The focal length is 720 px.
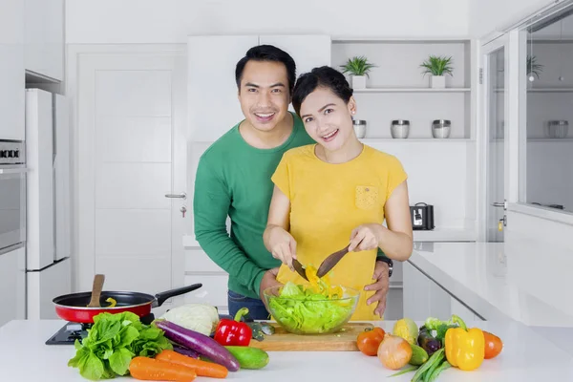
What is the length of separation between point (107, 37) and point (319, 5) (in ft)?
5.19

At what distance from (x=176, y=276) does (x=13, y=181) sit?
1.53 m

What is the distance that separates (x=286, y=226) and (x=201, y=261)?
8.61ft

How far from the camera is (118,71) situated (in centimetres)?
540

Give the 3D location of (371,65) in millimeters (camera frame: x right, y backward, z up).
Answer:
(631, -5297, 927)

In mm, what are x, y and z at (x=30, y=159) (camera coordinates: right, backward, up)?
(-1627, -4555, 197)

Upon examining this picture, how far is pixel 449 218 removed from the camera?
17.8 feet

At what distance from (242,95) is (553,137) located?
220cm

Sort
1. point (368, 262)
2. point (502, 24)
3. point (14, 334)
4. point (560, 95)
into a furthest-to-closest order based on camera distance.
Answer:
1. point (502, 24)
2. point (560, 95)
3. point (368, 262)
4. point (14, 334)

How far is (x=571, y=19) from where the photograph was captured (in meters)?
3.62

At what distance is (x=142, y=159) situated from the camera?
541 cm

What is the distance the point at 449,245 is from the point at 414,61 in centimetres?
204

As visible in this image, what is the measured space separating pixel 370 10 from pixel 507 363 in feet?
13.3

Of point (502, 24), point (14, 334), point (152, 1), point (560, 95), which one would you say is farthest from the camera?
point (152, 1)

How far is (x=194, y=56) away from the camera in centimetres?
491

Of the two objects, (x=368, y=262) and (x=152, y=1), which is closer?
(x=368, y=262)

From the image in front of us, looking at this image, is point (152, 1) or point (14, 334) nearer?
point (14, 334)

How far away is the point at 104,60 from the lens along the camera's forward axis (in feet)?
17.7

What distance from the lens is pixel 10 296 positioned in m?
4.33

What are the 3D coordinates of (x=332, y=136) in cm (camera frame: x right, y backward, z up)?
(14, -214, 16)

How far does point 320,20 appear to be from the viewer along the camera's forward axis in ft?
17.3

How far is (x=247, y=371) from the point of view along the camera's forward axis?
1.57 meters

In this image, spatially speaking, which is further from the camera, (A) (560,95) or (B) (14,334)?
(A) (560,95)
